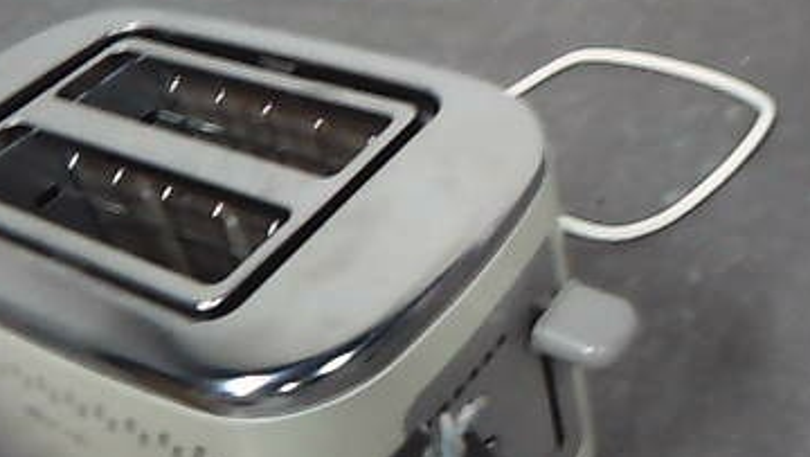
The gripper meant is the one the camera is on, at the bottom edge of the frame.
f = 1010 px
(1) Left or right of the claw is the toaster seen at (230, 327)?
Solution: To reach the toaster seen at (230, 327), the hand has to go left.
(2) How much does the wrist need to advance for the fingertips to be even with the toaster seen at (230, 327)?
Solution: The gripper's remaining advance to be level with the toaster seen at (230, 327) is 13.2 cm.
